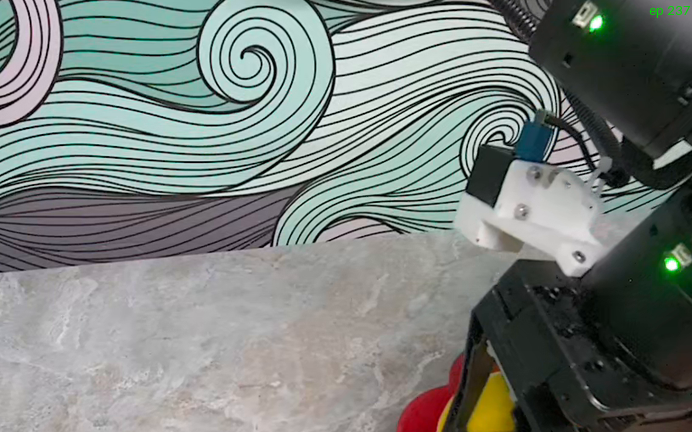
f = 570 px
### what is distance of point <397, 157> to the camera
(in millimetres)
Around 674 millimeters.

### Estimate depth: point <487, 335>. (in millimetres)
Around 250 millimeters.

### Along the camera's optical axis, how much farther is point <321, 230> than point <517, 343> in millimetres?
Around 452 millimeters.

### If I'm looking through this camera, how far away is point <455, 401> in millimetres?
Around 283 millimeters.

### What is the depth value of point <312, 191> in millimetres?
Around 665 millimeters.

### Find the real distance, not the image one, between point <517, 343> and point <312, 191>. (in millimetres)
Around 451 millimeters.

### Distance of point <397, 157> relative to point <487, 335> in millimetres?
Around 437 millimeters.

